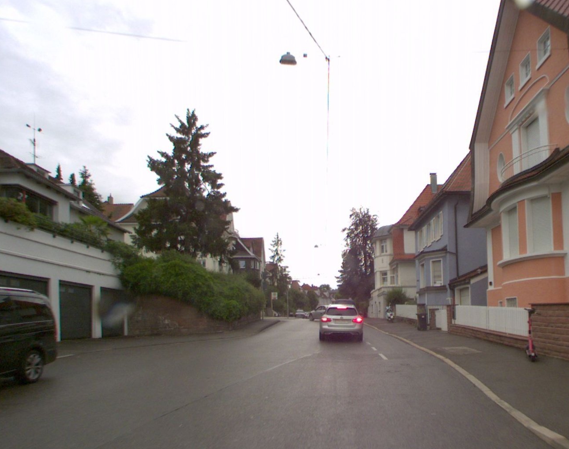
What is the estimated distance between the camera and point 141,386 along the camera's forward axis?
26.6 ft

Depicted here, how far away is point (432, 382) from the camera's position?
24.1 ft

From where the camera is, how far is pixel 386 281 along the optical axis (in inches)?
1687

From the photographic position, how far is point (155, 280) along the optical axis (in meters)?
22.9

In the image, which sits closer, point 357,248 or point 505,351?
point 505,351

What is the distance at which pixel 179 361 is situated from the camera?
1183 centimetres

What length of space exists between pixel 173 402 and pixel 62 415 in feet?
4.75

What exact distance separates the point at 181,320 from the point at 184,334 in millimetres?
851

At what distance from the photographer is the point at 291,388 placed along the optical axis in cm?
722

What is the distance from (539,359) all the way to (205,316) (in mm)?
17289

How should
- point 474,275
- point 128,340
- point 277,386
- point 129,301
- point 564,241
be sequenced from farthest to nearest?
point 129,301 → point 474,275 → point 128,340 → point 564,241 → point 277,386

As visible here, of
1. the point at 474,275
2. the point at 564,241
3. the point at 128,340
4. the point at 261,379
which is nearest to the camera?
the point at 261,379

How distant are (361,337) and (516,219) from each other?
721 cm

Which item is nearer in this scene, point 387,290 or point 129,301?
point 129,301

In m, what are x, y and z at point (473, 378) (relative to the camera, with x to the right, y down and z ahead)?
(3.59, 2.84, 7.37)

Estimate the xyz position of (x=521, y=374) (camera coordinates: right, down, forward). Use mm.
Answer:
(4549, 2788, 7322)

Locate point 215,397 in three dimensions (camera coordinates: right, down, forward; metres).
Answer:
(-1.09, 2.74, 6.75)

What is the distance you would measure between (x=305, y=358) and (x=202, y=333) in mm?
12124

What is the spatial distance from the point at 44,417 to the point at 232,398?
98.8 inches

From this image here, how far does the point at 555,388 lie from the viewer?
234 inches

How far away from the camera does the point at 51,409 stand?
6570 millimetres

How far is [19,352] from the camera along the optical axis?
876cm
